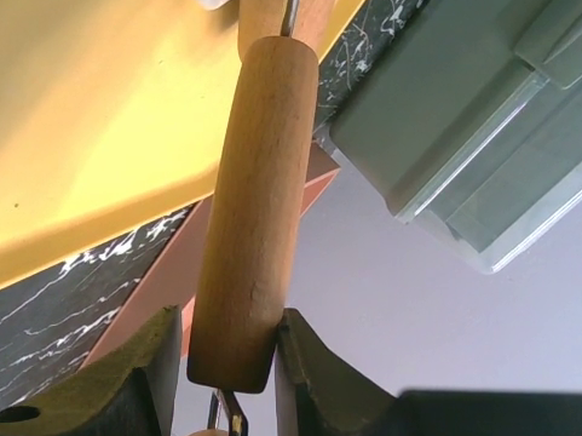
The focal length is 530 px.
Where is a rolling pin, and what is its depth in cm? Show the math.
Pixel: (264, 160)
Edge pixels: (220, 166), (303, 180)
Size in pixels = √((303 - 220)² + (180 - 166)²) = 84 px
True size ≈ 2.2 cm
Depth = focal length · true size / size in pixels = 530 · 2.2 / 84 = 13.9 cm
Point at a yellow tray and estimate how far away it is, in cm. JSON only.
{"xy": [57, 139], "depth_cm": 16.4}
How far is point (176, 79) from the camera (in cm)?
19.6
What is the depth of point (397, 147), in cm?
48.1
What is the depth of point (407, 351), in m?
0.75
